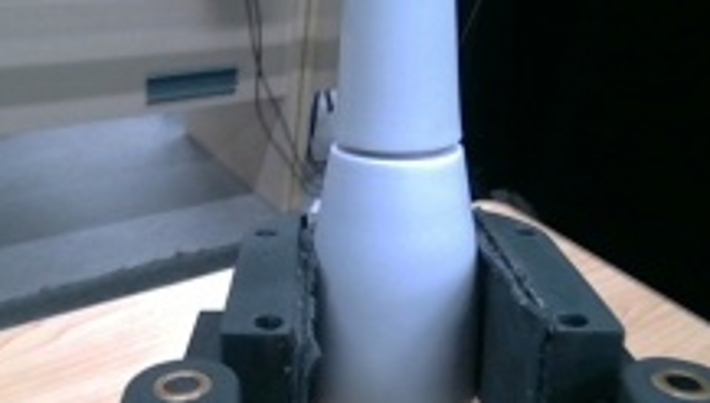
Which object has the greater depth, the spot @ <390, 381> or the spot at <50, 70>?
The spot at <50, 70> lies farther out.
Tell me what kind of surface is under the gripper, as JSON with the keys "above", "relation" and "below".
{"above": "gripper", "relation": "over", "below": "light wood-grain surface"}
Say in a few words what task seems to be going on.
gripping or positioning an object
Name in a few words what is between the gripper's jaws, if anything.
a smooth, pale, tapered bottle-like object
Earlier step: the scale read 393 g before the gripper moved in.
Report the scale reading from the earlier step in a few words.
393 g
